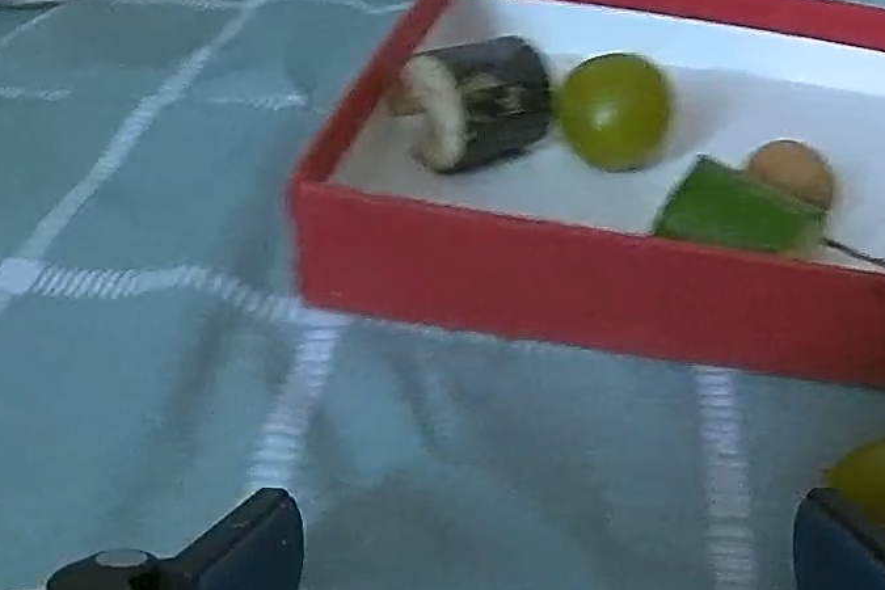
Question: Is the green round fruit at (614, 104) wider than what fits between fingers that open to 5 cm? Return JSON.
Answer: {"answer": false}

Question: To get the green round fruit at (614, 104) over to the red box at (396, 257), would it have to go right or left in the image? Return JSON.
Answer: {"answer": "left"}

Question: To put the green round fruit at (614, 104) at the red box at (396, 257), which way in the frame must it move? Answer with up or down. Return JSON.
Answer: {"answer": "down"}

